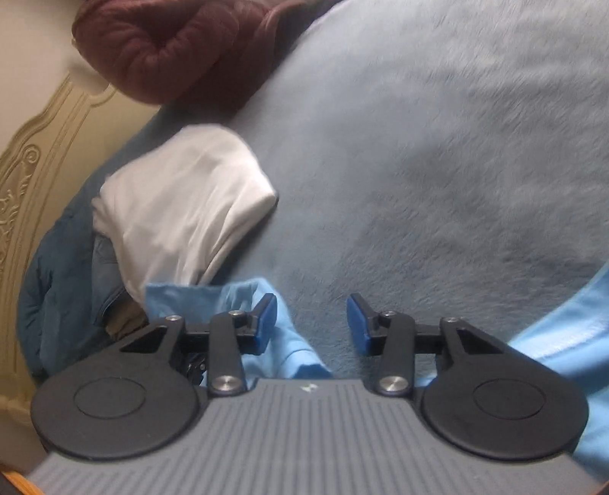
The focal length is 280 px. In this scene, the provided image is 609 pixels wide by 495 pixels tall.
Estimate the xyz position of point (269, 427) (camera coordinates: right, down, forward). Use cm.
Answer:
(-0.8, 3.4, 4.7)

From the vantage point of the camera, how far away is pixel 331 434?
1.79 inches

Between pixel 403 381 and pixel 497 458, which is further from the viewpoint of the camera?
pixel 403 381

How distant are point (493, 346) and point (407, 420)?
41mm

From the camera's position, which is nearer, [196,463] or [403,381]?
[196,463]

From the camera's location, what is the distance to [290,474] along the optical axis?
3.6cm

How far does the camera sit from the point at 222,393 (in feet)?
0.188

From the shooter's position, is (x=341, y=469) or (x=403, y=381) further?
(x=403, y=381)

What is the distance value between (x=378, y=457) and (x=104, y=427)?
0.054 metres

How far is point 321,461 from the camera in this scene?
3.9 centimetres

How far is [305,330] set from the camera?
0.571 ft

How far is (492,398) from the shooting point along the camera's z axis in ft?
0.156

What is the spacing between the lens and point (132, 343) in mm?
73

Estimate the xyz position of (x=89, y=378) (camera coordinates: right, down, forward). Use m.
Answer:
(-0.056, 0.032, 0.050)

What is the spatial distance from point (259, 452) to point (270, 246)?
8.44 inches

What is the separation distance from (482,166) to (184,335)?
0.566 ft

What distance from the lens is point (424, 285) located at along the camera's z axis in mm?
137

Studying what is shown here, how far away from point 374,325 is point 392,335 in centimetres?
1.5

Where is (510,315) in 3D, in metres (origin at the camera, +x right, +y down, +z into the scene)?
(0.086, 0.026, 0.097)

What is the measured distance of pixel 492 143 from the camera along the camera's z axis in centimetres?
13.8

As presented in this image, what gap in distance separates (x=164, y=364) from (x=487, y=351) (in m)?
0.093
